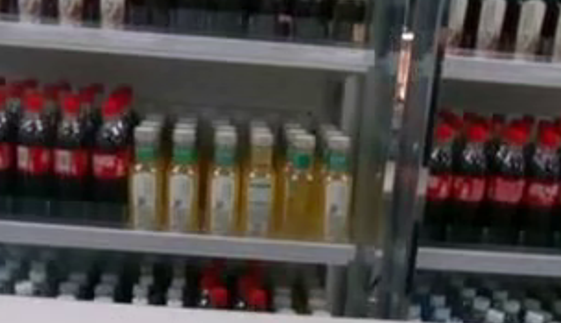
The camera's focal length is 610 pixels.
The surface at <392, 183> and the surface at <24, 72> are 88.6 cm apart.
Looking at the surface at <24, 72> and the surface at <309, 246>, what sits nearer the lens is the surface at <309, 246>.
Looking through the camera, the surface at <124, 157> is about 112.5 cm away.
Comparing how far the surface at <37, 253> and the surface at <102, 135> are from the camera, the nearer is the surface at <102, 135>.
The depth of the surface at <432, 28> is 104.0 cm.
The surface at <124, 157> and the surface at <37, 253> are 37.1 cm apart.
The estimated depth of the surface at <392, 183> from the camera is 107.3 cm.
